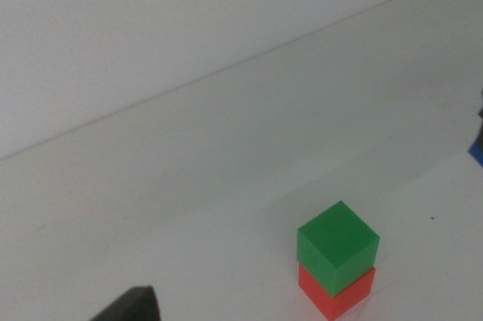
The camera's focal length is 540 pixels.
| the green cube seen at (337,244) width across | 6.6 centimetres |
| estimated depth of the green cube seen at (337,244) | 44.5 centimetres |
